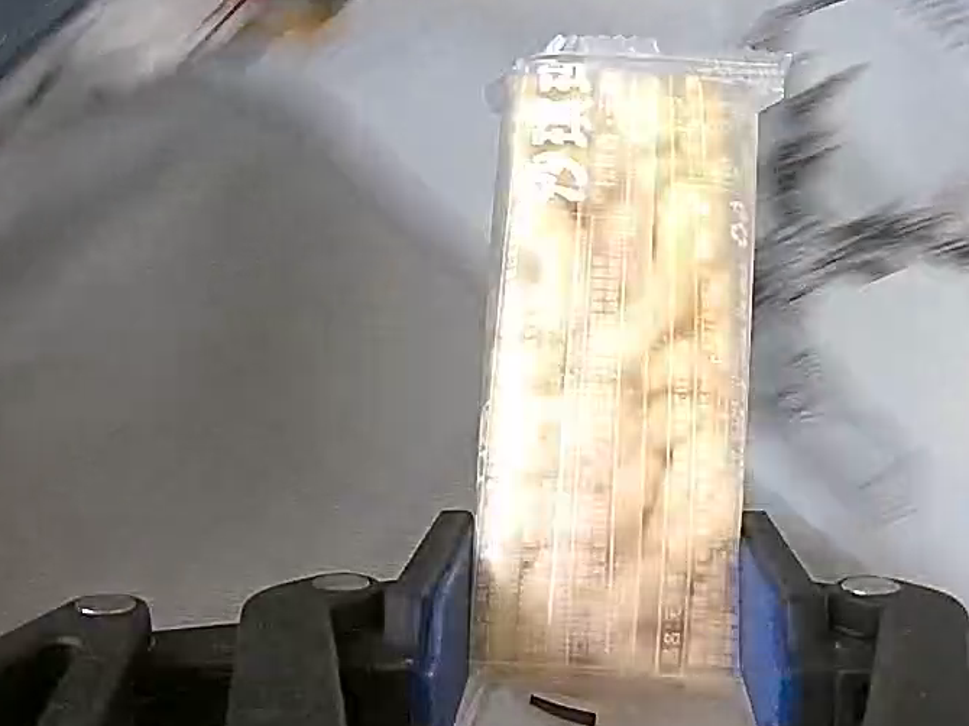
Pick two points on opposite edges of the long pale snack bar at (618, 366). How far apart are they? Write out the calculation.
Actual size ≈ 9.1 cm
Edges: (589, 697), (647, 50)
Size in the image = √((647 − 589)² + (697 − 50)²) = 650 px
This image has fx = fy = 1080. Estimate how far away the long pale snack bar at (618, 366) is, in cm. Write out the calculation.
Depth = focal length × actual size ÷ size in the image = 1080 × 9.1 ÷ 650 = 15.1 cm
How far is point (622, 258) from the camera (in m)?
0.149
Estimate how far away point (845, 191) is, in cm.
45.6
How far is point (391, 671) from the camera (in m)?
0.097
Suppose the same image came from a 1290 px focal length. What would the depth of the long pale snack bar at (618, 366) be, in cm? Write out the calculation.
Depth = focal length × actual size ÷ size in the image = 1290 × 9.1 ÷ 650 = 18.1 cm
